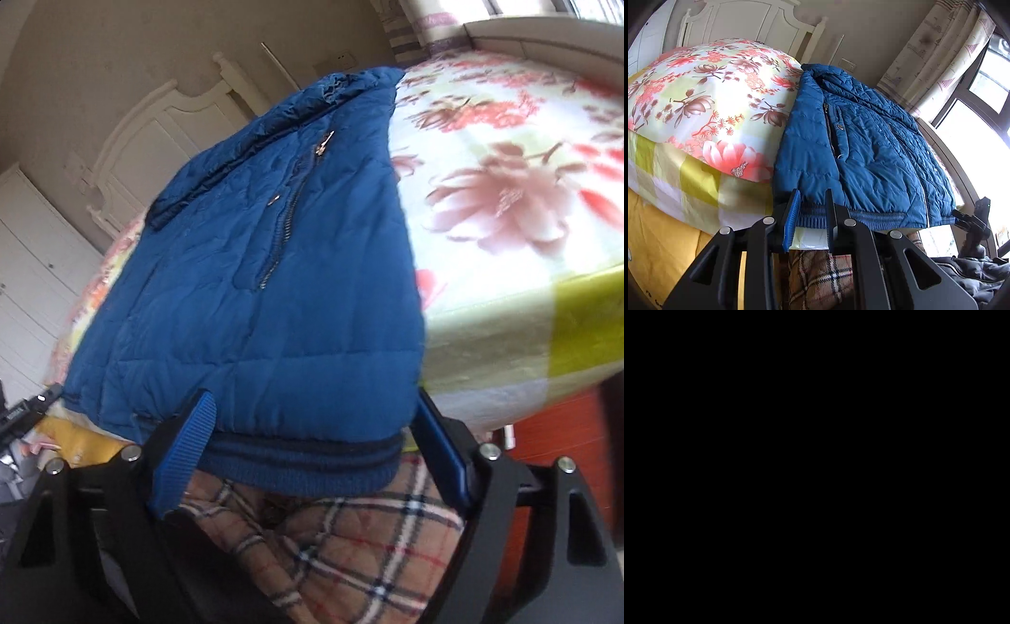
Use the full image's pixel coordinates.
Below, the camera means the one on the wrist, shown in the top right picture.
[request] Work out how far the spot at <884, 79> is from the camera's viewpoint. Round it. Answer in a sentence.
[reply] The depth is 104 cm.
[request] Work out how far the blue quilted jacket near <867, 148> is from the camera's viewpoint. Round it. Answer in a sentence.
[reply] The depth is 23 cm.
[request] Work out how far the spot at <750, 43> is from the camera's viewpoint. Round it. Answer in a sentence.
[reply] The depth is 39 cm.
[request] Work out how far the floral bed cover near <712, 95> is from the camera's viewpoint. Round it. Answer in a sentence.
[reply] The depth is 15 cm.
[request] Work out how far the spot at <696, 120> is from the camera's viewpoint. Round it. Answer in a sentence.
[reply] The depth is 12 cm.
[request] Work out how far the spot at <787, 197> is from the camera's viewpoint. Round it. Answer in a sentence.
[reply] The depth is 12 cm.
